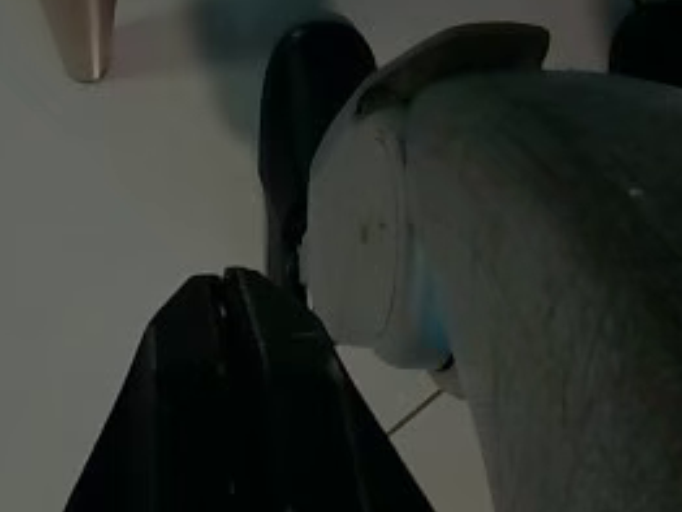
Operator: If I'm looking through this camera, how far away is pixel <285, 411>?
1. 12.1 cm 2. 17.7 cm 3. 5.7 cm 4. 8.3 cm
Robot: 4
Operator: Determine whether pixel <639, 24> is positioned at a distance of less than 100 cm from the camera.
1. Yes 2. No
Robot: 1
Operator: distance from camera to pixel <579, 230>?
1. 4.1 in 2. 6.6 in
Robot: 2
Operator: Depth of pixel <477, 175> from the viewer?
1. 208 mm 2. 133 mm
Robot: 1
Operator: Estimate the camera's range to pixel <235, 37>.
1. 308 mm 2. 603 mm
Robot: 2
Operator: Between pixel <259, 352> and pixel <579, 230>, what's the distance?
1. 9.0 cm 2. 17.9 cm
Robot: 1
